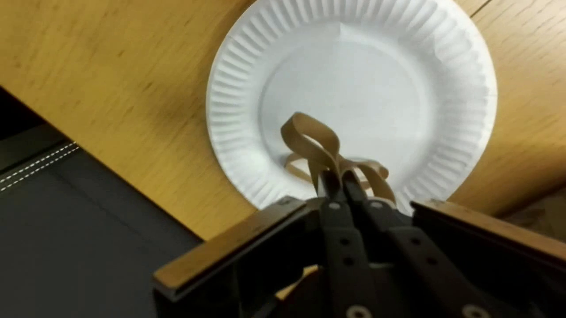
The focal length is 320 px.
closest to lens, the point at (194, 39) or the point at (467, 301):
the point at (467, 301)
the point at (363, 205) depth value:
12.5 cm
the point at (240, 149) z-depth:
29.6 cm
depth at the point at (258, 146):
29.8 cm
